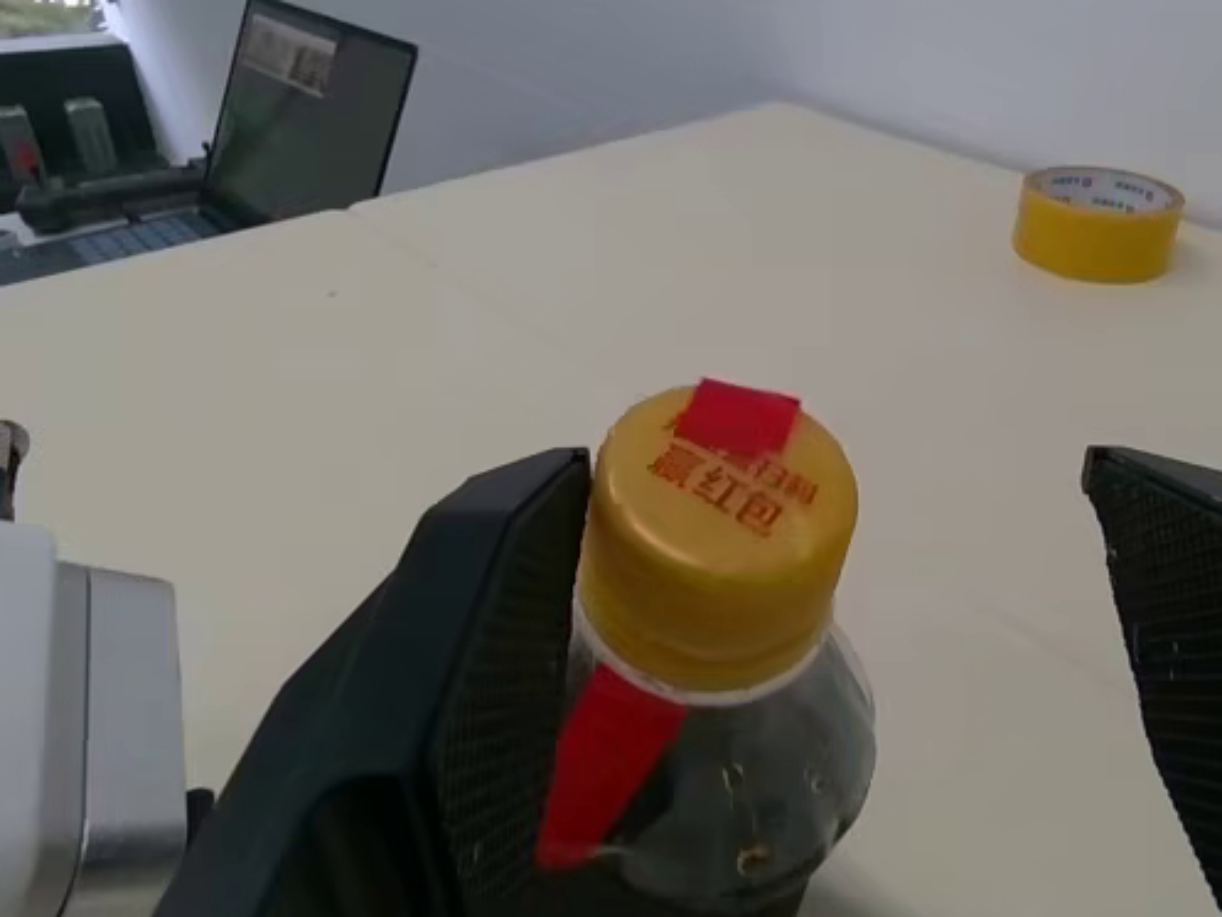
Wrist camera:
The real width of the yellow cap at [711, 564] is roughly 2.6 centimetres.
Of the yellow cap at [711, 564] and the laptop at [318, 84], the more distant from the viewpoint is the laptop.
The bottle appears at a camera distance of 9.9 centimetres.
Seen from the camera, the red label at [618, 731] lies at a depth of 10.7 centimetres.
